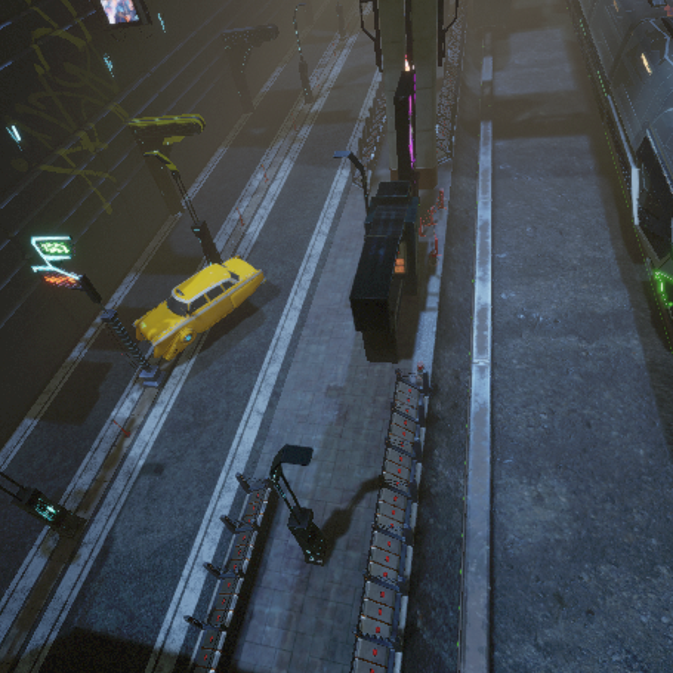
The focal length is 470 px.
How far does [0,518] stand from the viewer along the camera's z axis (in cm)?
1475

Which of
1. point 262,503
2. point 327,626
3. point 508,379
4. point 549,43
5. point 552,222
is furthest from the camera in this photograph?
point 549,43

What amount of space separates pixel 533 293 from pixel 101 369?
57.4 feet

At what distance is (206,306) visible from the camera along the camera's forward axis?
1758cm

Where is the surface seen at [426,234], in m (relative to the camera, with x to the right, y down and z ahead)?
(3.98, -4.49, 21.12)

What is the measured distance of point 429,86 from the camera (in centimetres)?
1990

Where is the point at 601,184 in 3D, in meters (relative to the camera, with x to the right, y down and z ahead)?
(12.89, -7.39, 23.44)

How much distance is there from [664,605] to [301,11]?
49.9 meters

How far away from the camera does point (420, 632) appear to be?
11.5 metres

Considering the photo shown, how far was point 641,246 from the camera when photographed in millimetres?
19961

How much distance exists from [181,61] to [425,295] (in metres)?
19.3

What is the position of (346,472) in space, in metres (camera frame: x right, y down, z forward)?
(0.30, 4.08, 14.05)

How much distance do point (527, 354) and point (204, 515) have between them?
12273mm

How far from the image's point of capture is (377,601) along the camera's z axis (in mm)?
11109

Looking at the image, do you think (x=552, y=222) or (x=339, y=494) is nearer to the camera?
(x=339, y=494)

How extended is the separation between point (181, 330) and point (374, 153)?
14.7 m

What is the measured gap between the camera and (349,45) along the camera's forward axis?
1553 inches

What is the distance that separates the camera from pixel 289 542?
1292cm

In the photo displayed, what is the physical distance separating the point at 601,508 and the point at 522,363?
542cm

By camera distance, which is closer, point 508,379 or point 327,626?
point 327,626

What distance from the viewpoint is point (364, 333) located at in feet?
51.3

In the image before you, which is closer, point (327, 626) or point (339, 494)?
point (327, 626)

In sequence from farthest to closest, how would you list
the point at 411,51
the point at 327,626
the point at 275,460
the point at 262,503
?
the point at 411,51, the point at 262,503, the point at 327,626, the point at 275,460
